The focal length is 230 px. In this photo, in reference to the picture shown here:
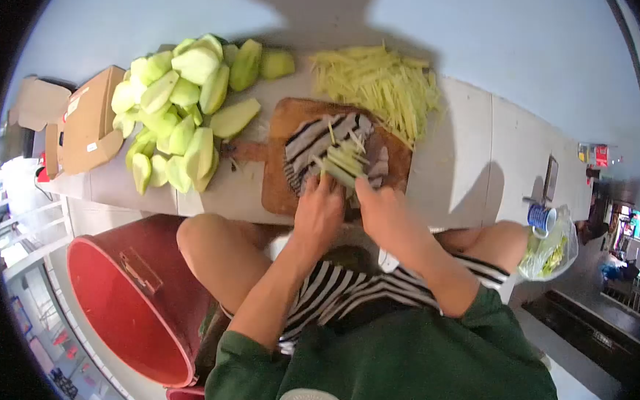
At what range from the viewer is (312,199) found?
0.331m

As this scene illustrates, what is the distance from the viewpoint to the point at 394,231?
285mm

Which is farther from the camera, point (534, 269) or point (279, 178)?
point (534, 269)

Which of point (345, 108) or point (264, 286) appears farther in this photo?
point (345, 108)

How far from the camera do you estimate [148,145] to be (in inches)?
15.75

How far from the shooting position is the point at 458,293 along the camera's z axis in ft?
0.952

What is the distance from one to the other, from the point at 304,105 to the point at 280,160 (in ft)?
0.379

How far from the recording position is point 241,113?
0.408m

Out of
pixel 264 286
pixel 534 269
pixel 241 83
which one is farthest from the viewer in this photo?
pixel 534 269

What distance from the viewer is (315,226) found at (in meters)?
0.326

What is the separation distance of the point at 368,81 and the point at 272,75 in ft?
0.647

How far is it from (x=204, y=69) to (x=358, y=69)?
299 mm

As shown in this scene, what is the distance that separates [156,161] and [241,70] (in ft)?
0.896

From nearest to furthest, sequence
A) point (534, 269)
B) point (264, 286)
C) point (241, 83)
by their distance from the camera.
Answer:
point (264, 286), point (241, 83), point (534, 269)

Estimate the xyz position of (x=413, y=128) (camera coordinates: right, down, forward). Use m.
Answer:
(0.185, -0.143, 0.404)

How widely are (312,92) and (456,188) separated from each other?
41.3 cm

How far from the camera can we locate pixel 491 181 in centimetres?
49.1

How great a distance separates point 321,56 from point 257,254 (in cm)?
42.9

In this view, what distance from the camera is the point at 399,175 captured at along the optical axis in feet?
1.452

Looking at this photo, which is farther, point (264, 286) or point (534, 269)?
point (534, 269)

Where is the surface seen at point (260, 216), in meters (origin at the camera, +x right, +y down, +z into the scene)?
(-0.127, 0.036, 0.471)

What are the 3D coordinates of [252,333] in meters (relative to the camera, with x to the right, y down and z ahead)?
(-0.098, 0.187, 0.265)

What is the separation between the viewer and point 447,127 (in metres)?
0.455
